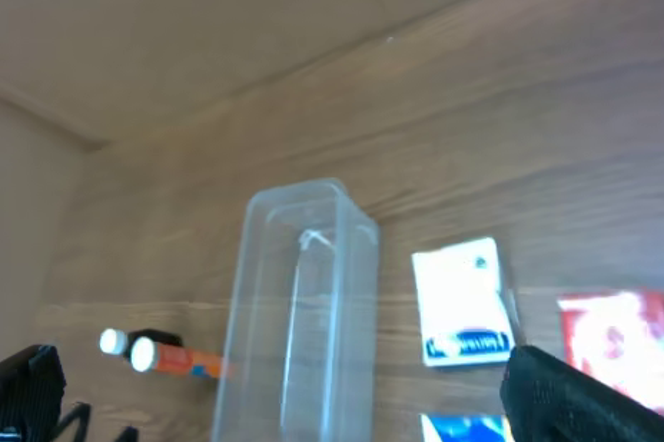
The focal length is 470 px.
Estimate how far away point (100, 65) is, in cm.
81.4
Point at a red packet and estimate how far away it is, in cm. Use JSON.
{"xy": [618, 329], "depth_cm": 35.4}
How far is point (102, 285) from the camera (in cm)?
87.3
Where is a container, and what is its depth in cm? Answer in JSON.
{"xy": [295, 396], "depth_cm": 53.0}
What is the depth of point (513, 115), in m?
0.490
